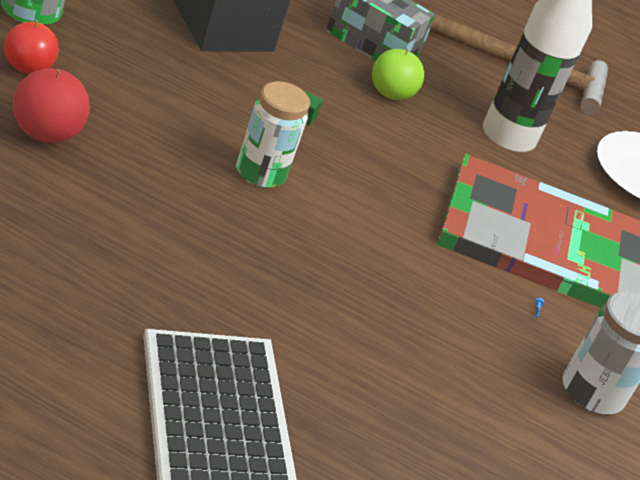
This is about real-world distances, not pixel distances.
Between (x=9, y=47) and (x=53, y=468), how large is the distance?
59.7 cm

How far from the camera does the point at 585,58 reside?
214.6cm

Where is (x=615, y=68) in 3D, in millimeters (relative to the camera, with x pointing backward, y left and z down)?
(-2149, -434, -252)

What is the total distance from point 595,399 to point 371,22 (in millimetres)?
650

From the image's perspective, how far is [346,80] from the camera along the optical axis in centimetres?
192.1

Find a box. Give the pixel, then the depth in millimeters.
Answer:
[380,25], 1946 millimeters

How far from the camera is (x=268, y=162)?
1668 mm

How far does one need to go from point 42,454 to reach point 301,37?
2.732ft

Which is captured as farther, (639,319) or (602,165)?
(602,165)

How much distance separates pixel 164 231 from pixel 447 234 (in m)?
0.34

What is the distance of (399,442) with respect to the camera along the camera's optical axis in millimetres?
1453

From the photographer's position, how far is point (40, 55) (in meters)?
1.70

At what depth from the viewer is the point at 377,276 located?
1.64 m

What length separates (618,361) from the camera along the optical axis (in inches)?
59.56

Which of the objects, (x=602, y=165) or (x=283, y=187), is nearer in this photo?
(x=283, y=187)

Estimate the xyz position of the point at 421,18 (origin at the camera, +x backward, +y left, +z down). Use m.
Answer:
(-1.949, -0.135, -0.295)

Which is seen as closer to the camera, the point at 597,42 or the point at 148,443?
the point at 148,443

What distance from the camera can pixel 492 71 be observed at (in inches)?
80.44
